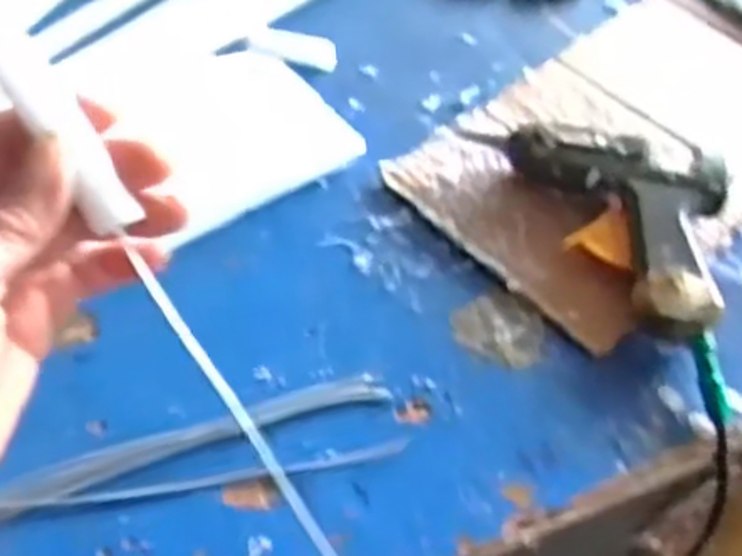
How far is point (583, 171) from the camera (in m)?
0.507
